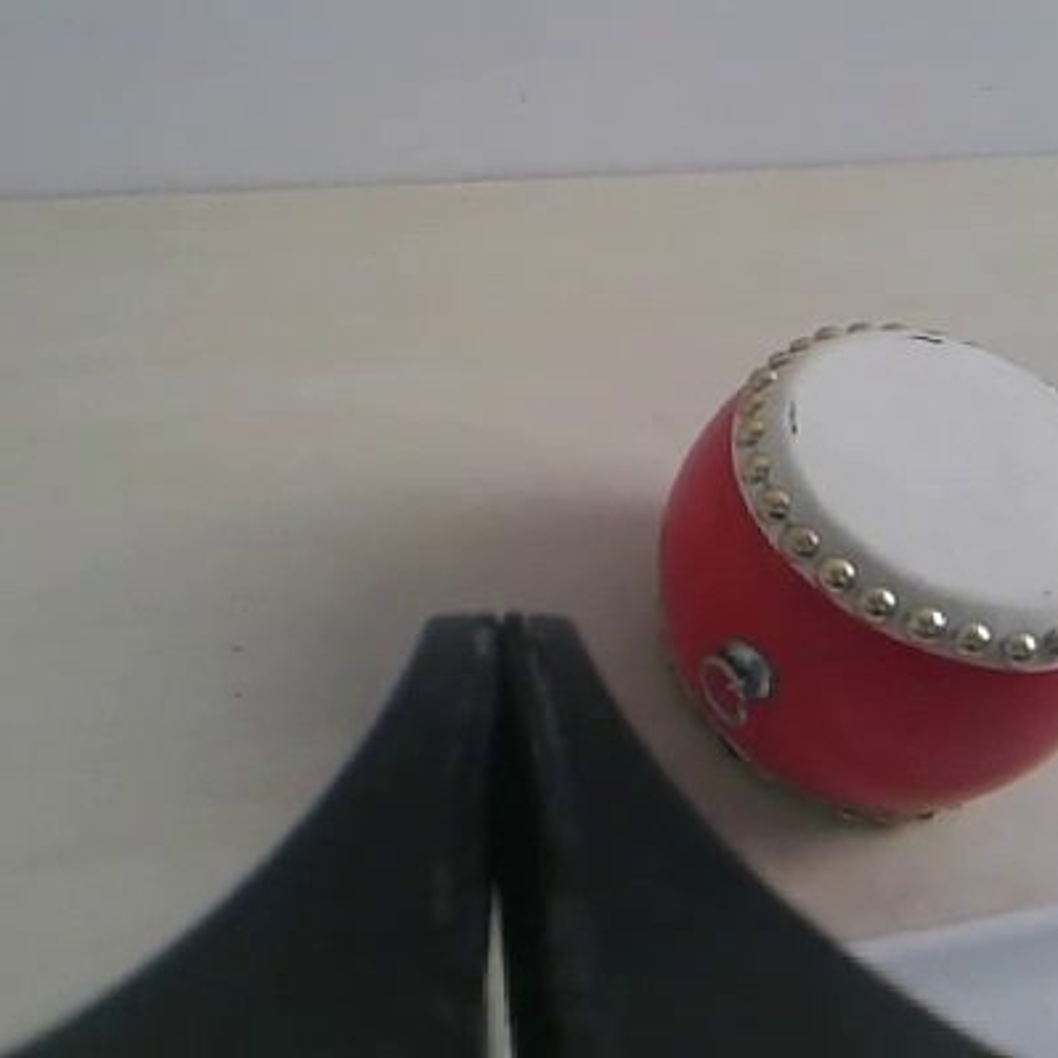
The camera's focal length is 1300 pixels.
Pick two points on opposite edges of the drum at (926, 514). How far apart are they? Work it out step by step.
Actual span: about 15.3 cm
Endpoints: (790, 786), (1004, 359)
Apparent span = sqrt((1004 - 790)^2 + (786 - 359)^2) = 478 px
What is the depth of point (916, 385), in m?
0.41
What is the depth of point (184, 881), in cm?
36.9
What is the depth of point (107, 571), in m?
0.44
